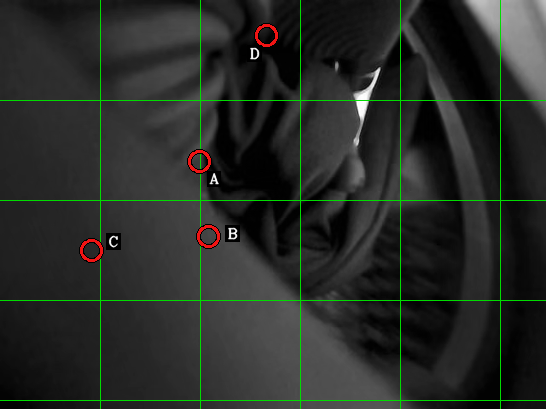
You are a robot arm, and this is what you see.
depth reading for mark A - 7.7 centimeters
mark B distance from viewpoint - 5.2 centimeters
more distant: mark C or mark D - Mark D
